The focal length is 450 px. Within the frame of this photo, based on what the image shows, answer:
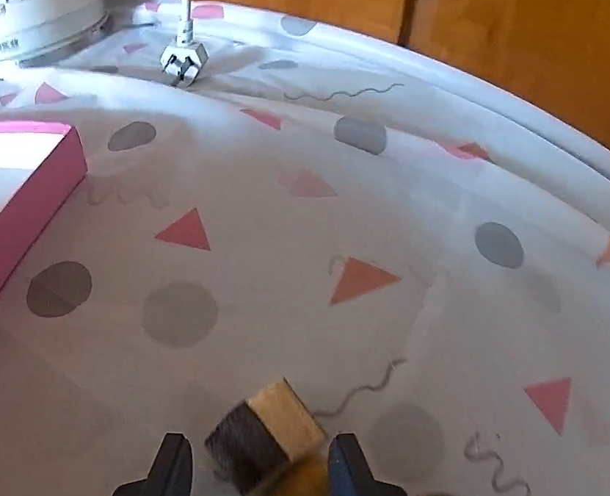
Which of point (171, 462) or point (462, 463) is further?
point (462, 463)

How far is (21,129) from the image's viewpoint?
21.4 centimetres

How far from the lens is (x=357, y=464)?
0.318 feet

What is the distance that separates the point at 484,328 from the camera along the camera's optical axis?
0.191 m

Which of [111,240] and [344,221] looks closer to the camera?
[111,240]

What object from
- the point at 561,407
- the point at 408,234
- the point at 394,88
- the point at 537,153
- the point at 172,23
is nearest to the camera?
the point at 561,407

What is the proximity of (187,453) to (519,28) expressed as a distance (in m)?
0.349

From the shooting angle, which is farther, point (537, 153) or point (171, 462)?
point (537, 153)

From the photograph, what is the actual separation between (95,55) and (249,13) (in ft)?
0.464

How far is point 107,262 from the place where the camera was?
18.7 cm

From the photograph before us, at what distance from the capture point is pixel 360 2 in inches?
13.34

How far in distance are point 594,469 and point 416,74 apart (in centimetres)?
29.0

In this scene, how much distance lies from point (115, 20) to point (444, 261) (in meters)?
0.407

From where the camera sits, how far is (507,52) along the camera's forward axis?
305 mm

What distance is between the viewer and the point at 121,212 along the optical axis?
20.9 cm

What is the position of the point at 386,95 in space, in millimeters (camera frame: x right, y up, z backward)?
(59, 110, -310)

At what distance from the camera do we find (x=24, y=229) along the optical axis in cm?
17.8

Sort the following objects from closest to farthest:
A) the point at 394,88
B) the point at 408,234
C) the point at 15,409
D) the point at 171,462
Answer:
the point at 171,462
the point at 15,409
the point at 408,234
the point at 394,88

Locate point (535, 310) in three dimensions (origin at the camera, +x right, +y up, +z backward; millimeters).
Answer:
(114, -26, -201)

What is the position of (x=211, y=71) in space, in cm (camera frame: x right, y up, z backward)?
(-7.0, 14.0, -33.1)

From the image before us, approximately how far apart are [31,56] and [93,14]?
7.5 centimetres

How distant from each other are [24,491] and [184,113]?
22.1cm

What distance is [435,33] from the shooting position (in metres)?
0.327
